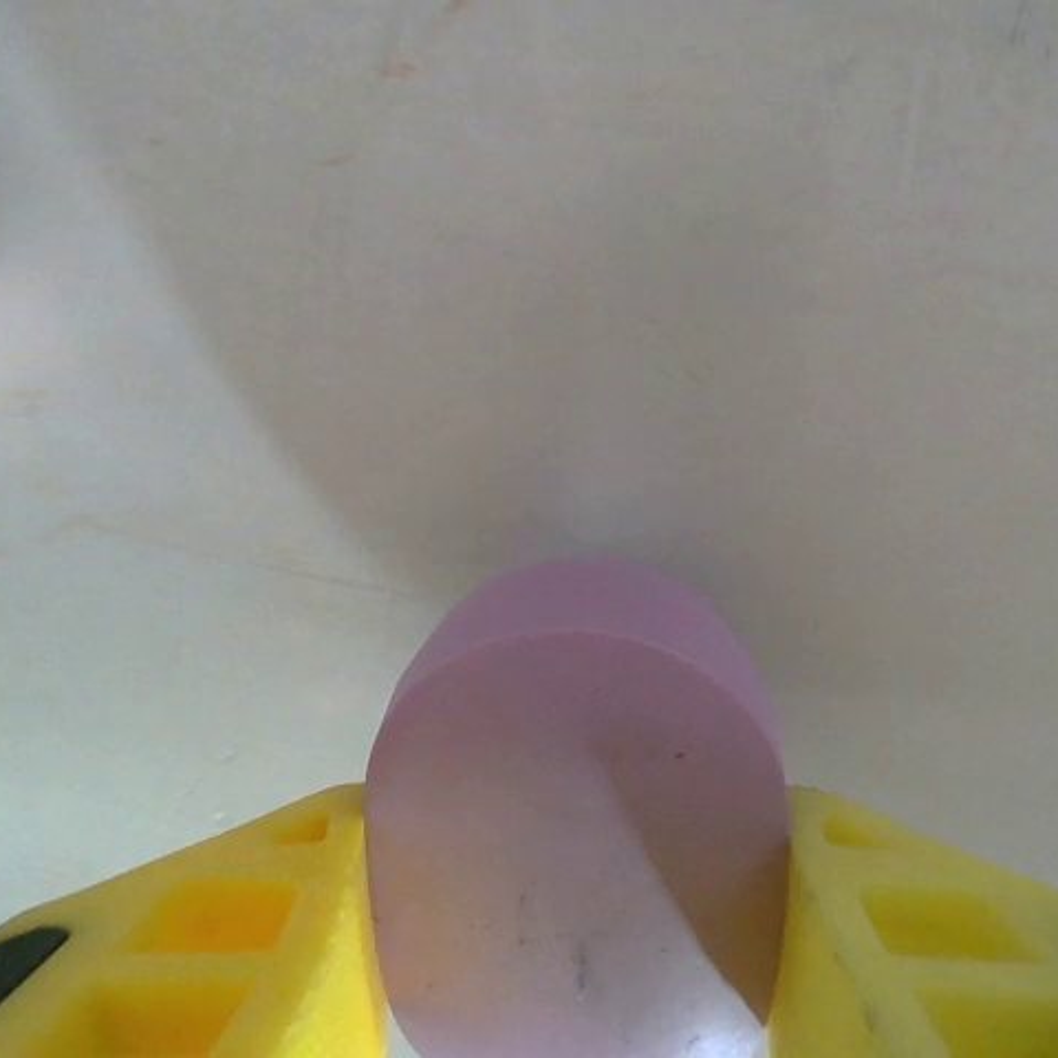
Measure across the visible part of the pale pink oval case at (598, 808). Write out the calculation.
Real span ≈ 3.9 cm
Endpoints: (366, 808), (785, 808)
Span in pixels = 785 - 366 = 419 px
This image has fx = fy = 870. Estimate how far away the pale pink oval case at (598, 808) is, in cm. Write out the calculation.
Depth = focal length · real span / span in pixels = 870 · 3.9 / 419 = 8.1 cm
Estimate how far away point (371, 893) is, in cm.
8.0
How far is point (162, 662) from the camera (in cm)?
12.2
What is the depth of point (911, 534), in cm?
10.5
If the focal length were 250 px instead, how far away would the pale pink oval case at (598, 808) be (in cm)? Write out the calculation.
Depth = focal length · real span / span in pixels = 250 · 3.9 / 419 = 2.3 cm
